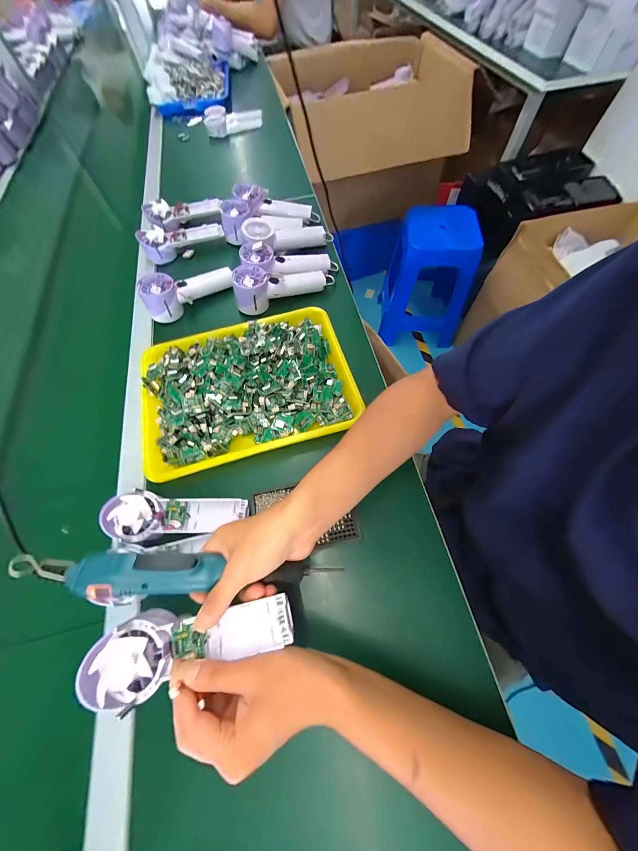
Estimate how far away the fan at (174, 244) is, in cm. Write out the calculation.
Edge pixels: (140, 246), (222, 229)
Physical size ≈ 18.7 cm
Apparent size = √((222 - 140)² + (246 - 229)²) = 84 px
Focal length ≈ 280 px
Depth = focal length × physical size / apparent size = 280 × 18.7 / 84 = 62.3 cm
